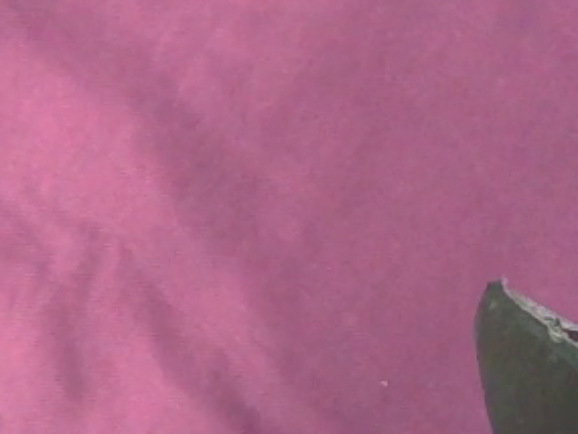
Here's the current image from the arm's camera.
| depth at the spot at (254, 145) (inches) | 11 |
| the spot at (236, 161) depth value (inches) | 11 |
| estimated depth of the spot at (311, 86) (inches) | 11 |
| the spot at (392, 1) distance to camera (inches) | 11 |
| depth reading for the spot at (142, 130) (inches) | 11 |
